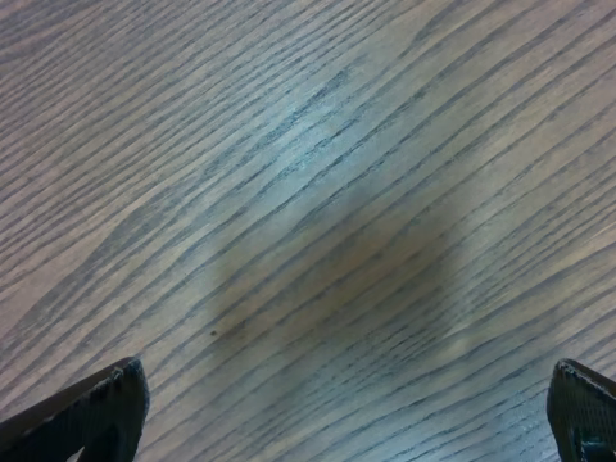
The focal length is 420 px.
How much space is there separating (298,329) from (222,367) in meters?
0.037

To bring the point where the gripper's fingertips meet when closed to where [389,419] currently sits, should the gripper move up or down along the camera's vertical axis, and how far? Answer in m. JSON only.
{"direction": "down", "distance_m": 0.048}

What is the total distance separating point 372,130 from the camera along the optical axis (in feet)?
0.563

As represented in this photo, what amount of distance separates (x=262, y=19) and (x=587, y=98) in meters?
0.139

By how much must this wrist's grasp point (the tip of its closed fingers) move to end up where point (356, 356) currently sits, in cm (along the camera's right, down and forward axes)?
(1.3, 2.0, 8.4)

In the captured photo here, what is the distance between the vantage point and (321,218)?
0.176 meters

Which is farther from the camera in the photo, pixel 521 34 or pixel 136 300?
pixel 136 300

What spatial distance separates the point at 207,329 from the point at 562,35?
0.194 m

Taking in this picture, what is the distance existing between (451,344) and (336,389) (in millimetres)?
53

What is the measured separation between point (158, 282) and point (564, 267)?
174 mm

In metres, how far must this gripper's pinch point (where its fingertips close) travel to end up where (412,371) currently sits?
0.094

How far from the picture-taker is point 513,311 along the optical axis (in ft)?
0.560

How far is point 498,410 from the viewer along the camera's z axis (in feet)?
0.571

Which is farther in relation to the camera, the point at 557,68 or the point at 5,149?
the point at 5,149

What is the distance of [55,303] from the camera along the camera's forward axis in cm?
19.0

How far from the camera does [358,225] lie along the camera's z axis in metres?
0.175

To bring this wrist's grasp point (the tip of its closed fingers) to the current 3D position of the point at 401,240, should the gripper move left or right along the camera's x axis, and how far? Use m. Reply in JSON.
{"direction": "right", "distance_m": 0.031}

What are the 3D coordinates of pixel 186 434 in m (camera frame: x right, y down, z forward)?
(-0.053, 0.090, 0.189)

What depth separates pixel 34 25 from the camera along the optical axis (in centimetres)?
18.3

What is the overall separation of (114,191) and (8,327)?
7.7 cm

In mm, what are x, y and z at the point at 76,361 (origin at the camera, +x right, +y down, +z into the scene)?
(-101, 57, 191)

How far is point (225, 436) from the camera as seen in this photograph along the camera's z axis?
18.7 cm

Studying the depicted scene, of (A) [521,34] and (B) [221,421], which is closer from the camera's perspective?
(A) [521,34]

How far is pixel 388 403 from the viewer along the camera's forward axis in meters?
0.179

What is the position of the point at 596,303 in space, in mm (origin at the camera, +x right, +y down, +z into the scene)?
(123, 31, 167)
